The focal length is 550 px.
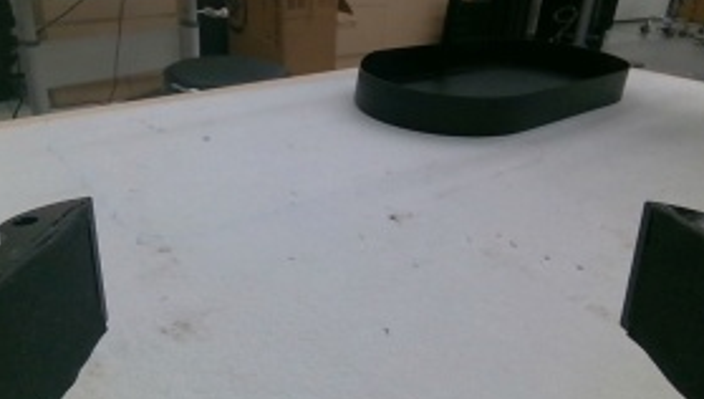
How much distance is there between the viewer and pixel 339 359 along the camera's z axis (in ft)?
0.601

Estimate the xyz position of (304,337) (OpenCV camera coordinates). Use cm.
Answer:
(-1.7, 4.8, 19.2)

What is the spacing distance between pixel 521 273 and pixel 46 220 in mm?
207

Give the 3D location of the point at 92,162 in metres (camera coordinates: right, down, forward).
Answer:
(-0.158, -0.022, 0.318)

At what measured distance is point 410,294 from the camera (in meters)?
0.223

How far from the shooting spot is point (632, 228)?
295 mm

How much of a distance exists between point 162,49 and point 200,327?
186.2cm

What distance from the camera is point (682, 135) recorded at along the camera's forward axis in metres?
0.445

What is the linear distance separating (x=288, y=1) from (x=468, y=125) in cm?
180.8

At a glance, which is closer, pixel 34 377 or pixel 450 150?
pixel 34 377

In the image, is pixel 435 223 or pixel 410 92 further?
pixel 410 92

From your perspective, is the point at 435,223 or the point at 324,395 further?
the point at 435,223

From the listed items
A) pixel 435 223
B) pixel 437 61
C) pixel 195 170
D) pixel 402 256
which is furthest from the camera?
pixel 437 61

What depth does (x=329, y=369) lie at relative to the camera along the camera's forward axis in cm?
17.8

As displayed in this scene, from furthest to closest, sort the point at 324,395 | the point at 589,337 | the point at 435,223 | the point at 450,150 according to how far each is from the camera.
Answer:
the point at 450,150 > the point at 435,223 > the point at 589,337 > the point at 324,395

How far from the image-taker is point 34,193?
0.275m

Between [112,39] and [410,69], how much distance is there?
1.518 meters

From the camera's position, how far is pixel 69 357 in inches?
3.01

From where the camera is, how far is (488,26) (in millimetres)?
2779

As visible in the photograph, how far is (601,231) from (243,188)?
0.189 metres

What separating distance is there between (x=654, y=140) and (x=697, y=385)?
0.397m

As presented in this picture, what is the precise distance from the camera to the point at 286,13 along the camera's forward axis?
2.053 m

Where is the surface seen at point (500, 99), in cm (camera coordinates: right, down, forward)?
(10.4, -7.0, 39.2)
